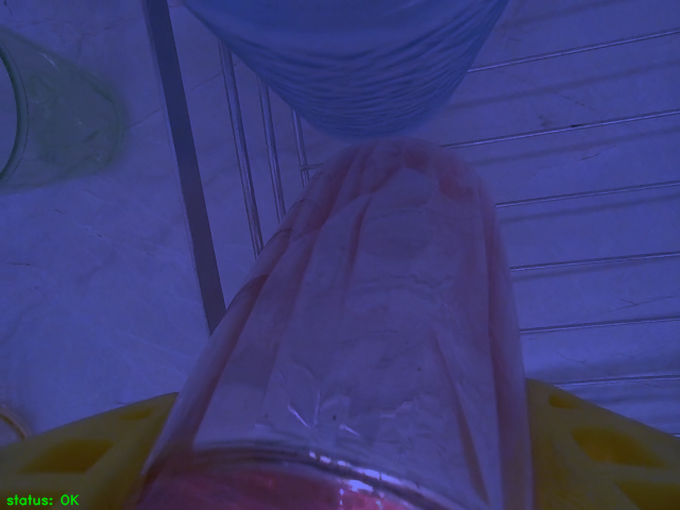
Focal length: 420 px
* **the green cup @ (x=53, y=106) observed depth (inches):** 6.4
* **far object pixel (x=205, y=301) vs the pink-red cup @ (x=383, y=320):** pixel (x=205, y=301)
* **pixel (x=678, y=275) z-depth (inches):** 8.1
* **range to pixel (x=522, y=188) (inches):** 8.1
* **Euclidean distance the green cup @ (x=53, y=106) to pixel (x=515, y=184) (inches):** 8.2
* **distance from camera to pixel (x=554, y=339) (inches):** 8.7
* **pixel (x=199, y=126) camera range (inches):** 8.6
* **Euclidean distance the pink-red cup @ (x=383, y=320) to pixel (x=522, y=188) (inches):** 6.6
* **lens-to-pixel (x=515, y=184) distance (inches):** 8.1
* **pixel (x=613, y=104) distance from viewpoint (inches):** 7.6
